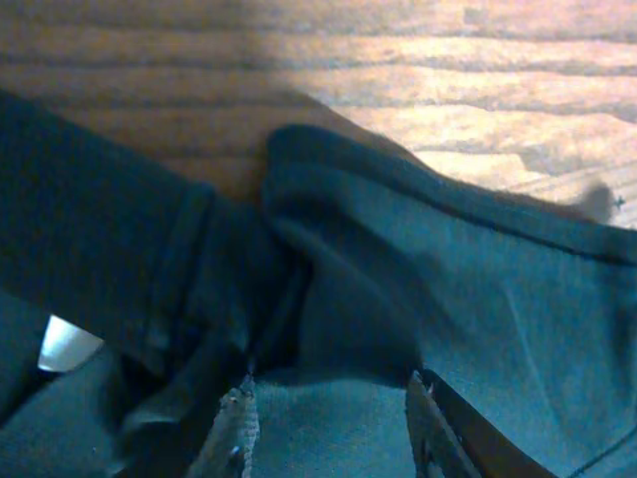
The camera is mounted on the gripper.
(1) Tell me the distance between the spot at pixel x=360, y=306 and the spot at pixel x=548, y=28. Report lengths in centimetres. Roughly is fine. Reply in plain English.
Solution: The direct distance between the spot at pixel x=360, y=306 and the spot at pixel x=548, y=28 works out to 11 centimeters.
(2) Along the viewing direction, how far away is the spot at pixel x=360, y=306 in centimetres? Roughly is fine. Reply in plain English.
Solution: Along the camera's viewing axis, the spot at pixel x=360, y=306 is 13 centimeters out.
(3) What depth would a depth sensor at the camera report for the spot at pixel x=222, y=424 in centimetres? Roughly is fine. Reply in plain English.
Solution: The distance between the lens and the spot at pixel x=222, y=424 is 7 centimeters.
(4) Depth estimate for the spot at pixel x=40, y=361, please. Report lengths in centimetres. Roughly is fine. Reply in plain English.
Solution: The z-distance from the camera to the spot at pixel x=40, y=361 is 12 centimeters.
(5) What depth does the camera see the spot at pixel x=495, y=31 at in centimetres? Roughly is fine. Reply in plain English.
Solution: From the lens, the spot at pixel x=495, y=31 is about 14 centimeters away.
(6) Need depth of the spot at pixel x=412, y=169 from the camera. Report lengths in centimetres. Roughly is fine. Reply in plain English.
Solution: Relative to the camera, the spot at pixel x=412, y=169 sits at a depth of 14 centimeters.
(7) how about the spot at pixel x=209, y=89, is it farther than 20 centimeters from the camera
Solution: no
